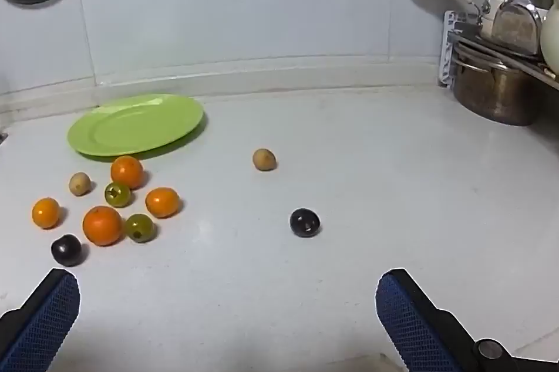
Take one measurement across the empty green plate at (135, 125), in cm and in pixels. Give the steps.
Physical size ≈ 22.0 cm
Edge pixels: (67, 138), (204, 112)
Size in pixels = sqrt((204 - 67)^2 + (138 - 112)^2) = 139 px
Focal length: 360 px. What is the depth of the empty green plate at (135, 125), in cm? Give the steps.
Depth = focal length * physical size / size in pixels = 360 * 22.0 / 139 = 57.0 cm
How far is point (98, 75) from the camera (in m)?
0.653
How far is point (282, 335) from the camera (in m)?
0.242
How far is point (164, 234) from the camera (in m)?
0.348
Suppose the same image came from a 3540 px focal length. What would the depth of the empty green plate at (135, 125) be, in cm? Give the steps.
Depth = focal length * physical size / size in pixels = 3540 * 22.0 / 139 = 560.3 cm
